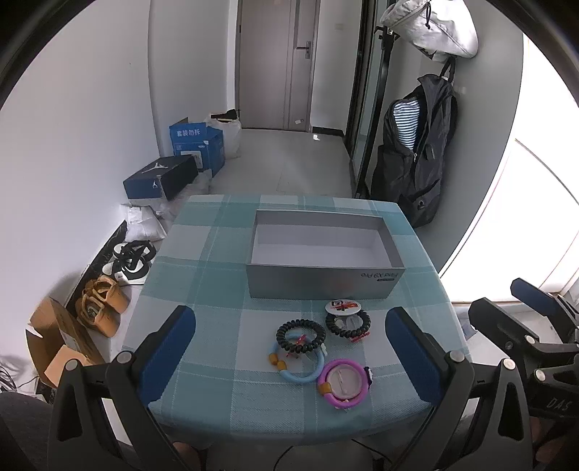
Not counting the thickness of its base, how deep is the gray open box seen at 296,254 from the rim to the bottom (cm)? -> 6.0 cm
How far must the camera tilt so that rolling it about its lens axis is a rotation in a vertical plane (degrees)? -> 43°
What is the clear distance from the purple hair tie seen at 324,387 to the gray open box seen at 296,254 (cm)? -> 7.9 cm
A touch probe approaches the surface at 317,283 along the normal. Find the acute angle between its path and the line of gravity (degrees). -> 90°
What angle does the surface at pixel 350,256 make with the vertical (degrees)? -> 89°
